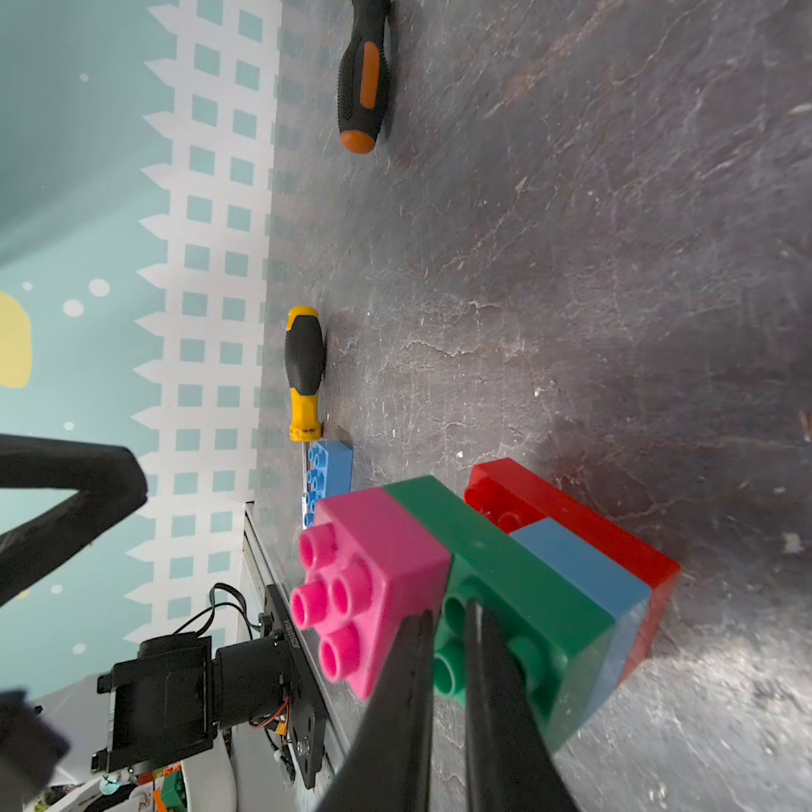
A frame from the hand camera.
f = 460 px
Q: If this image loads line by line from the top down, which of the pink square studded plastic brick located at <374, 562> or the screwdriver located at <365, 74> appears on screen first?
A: The screwdriver
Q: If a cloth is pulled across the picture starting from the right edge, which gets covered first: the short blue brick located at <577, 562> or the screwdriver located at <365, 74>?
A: The short blue brick
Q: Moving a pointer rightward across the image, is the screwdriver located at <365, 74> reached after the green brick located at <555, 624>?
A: No
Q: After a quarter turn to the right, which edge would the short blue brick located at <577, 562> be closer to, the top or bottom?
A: Bottom
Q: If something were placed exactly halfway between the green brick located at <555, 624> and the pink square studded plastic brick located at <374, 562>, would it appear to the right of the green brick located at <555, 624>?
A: No
